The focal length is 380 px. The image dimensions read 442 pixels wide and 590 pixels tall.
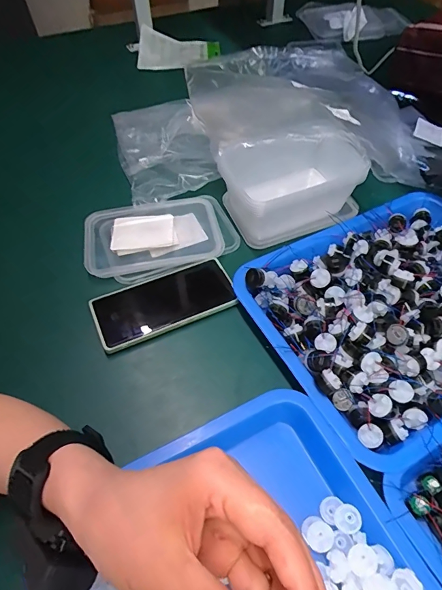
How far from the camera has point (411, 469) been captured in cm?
31.5

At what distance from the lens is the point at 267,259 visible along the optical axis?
44.8cm

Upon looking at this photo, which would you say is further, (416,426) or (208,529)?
(416,426)

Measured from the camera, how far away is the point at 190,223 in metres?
0.50

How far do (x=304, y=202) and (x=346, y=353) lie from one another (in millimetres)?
187

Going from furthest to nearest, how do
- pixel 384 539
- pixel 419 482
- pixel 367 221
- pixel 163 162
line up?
pixel 163 162 > pixel 367 221 > pixel 419 482 > pixel 384 539

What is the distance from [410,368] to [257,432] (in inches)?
6.04

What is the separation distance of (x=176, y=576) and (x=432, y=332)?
331mm

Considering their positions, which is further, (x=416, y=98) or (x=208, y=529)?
(x=416, y=98)

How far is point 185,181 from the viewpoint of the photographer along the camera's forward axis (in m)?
0.55

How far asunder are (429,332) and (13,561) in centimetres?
40.9

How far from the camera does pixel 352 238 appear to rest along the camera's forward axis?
1.550ft

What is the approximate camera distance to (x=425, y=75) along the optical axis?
66.2cm

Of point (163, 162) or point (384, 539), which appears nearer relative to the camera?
point (384, 539)

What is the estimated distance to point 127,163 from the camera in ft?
1.77

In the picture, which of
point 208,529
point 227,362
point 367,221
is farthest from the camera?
point 367,221

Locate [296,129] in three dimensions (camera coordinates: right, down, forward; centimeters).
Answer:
(9.0, -19.8, 45.8)

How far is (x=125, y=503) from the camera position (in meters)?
0.18

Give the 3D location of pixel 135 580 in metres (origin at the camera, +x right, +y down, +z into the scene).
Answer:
(-0.036, 0.121, 0.161)

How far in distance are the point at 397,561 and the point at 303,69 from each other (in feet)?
2.51

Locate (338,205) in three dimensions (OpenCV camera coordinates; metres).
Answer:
(0.154, -0.117, 0.496)

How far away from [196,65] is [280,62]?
165 millimetres

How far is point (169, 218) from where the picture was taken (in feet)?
1.66
